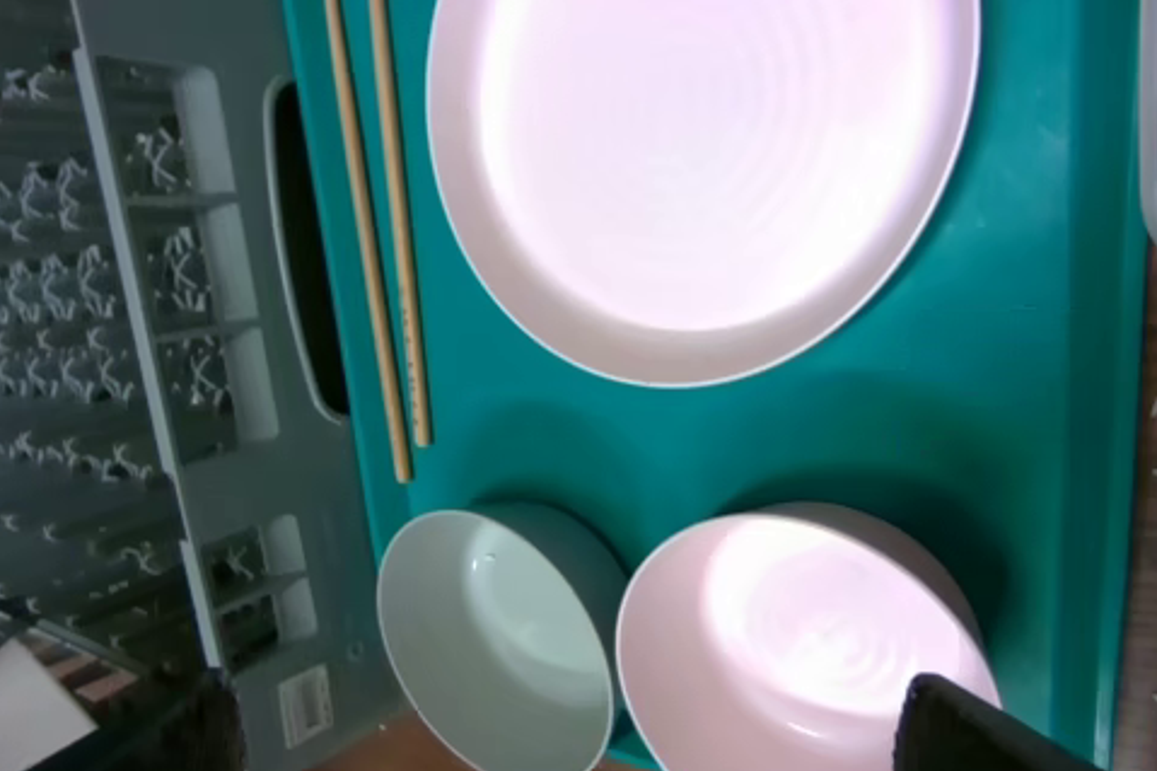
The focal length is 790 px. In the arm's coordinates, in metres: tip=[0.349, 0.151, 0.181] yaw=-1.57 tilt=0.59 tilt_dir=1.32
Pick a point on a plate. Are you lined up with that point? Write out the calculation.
Plate: at (694, 143)
Going straight down, the gripper lands at: (893, 398)
Error right in the picture ≈ -0.071 m
Error up in the picture ≈ 0.076 m
Picture right, in the arm's axes = (cos(yaw), sin(yaw)) = (cos(-1.57), sin(-1.57)) = (0.001, -1.000)
Picture up, in the arm's axes = (-sin(yaw), cos(yaw)) = (1.000, 0.001)
Move = error right * picture right + error up * picture up = -0.071 * (0.001, -1.000) + 0.076 * (1.000, 0.001) = (0.076, 0.071) m
Target = tip + move = (0.349, 0.151) + (0.076, 0.071) = (0.425, 0.222) m
Distance to move = sqrt(0.076^2 + 0.071^2) = 0.104 m
Lined up (within 0.02 m)? 0.104 >= 0.02, so no
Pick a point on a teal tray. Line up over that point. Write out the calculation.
Teal tray: at (945, 419)
Going straight down, the gripper lands at: (893, 398)
Error right in the picture ≈ 0.016 m
Error up in the picture ≈ -0.004 m
Picture right, in the arm's axes = (cos(yaw), sin(yaw)) = (cos(-1.57), sin(-1.57)) = (0.001, -1.000)
Picture up, in the arm's axes = (-sin(yaw), cos(yaw)) = (1.000, 0.001)
Move = error right * picture right + error up * picture up = 0.016 * (0.001, -1.000) + (-0.004) * (1.000, 0.001) = (-0.004, -0.016) m
Target = tip + move = (0.349, 0.151) + (-0.004, -0.016) = (0.345, 0.135) m
Distance to move = sqrt((-0.004)^2 + (-0.016)^2) = 0.016 m
Lined up to begin with (within 0.02 m)? 0.016 < 0.02, so yes
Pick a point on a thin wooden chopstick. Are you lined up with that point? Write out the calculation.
Thin wooden chopstick: at (361, 192)
Going straight down, the gripper lands at: (893, 398)
Error right in the picture ≈ -0.230 m
Error up in the picture ≈ 0.060 m
Picture right, in the arm's axes = (cos(yaw), sin(yaw)) = (cos(-1.57), sin(-1.57)) = (0.001, -1.000)
Picture up, in the arm's axes = (-sin(yaw), cos(yaw)) = (1.000, 0.001)
Move = error right * picture right + error up * picture up = -0.230 * (0.001, -1.000) + 0.060 * (1.000, 0.001) = (0.060, 0.230) m
Target = tip + move = (0.349, 0.151) + (0.060, 0.230) = (0.409, 0.381) m
Distance to move = sqrt(0.060^2 + 0.230^2) = 0.238 m
Lined up (within 0.02 m)? 0.238 >= 0.02, so no
